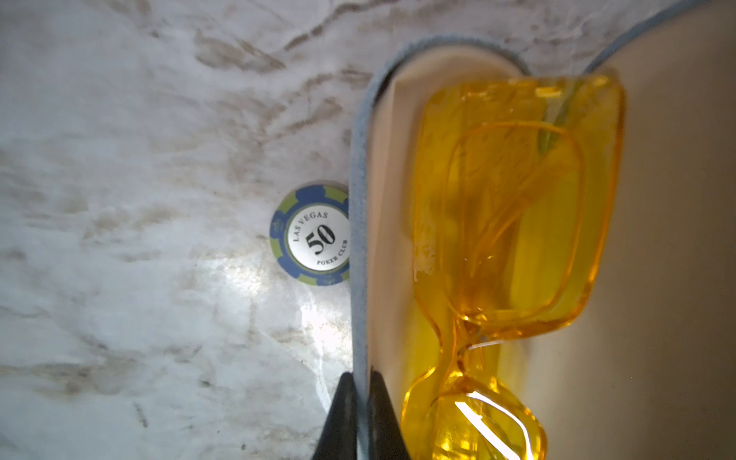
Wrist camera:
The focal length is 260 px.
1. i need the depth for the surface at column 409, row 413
Close to 4.9 in.
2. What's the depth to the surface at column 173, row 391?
Somewhere near 5.2 in.
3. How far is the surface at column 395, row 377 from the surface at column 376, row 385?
That's roughly 1.4 in.
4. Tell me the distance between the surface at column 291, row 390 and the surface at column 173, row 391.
~2.4 in
